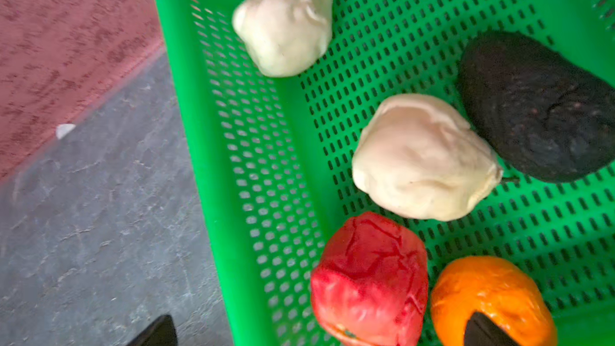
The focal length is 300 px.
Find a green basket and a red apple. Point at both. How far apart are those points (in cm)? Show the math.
Green basket: pixel (180, 42), depth ≈ 19.1 cm
Red apple: pixel (370, 287), depth ≈ 15.5 cm
Gap in the image plane ≈ 17.6 cm
Depth gap = 19.1 - 15.5 = 3.6 cm
Straight-line distance = sqrt(gap in the image plane^2 + depth gap^2) = sqrt(17.6^2 + 3.6^2) = 18.0 cm
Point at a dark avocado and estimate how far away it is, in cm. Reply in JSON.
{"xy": [541, 107], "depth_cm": 14.5}
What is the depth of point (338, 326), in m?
0.160
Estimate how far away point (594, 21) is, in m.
0.175
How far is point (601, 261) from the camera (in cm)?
17.1
